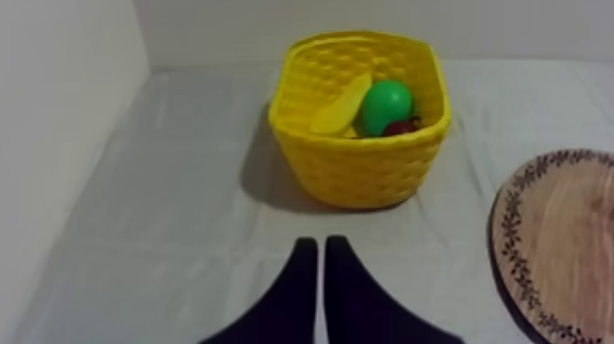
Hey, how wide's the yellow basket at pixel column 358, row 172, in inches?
About 7.1 in, judging by the image.
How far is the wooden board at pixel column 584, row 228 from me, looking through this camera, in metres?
About 0.402 m from the camera.
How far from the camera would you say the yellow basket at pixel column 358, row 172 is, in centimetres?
Somewhere near 42.1 cm.
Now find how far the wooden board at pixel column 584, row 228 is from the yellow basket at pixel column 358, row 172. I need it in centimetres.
Roughly 27.1 cm.
